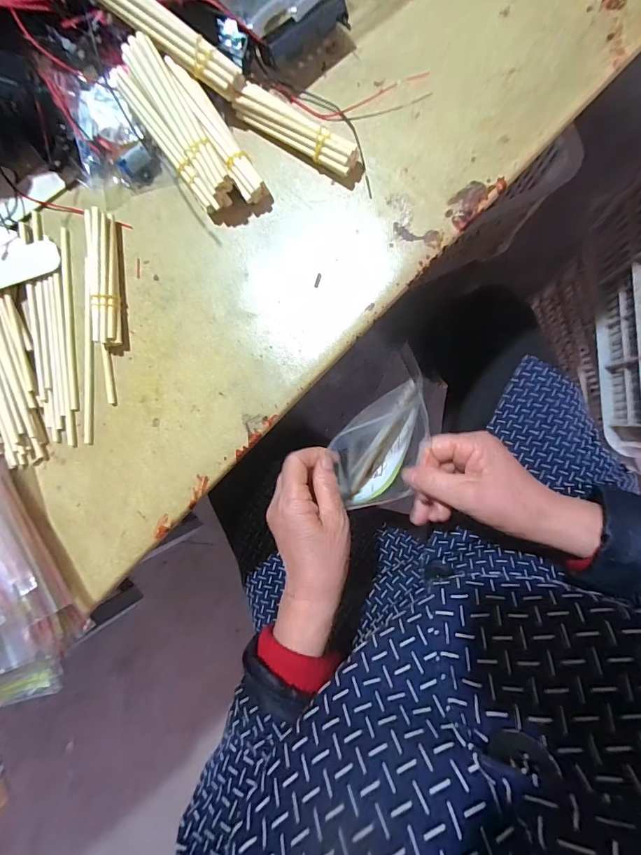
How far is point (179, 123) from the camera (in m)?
0.262
